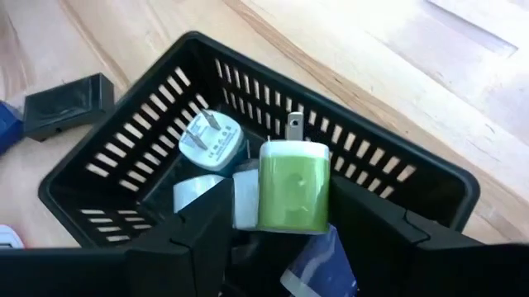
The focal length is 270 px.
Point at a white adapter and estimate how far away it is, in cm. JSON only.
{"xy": [210, 144], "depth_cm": 14.2}
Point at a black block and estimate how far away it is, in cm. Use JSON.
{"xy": [69, 106], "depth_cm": 19.2}
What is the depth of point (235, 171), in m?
0.146
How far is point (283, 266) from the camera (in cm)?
14.1
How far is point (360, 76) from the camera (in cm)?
18.4
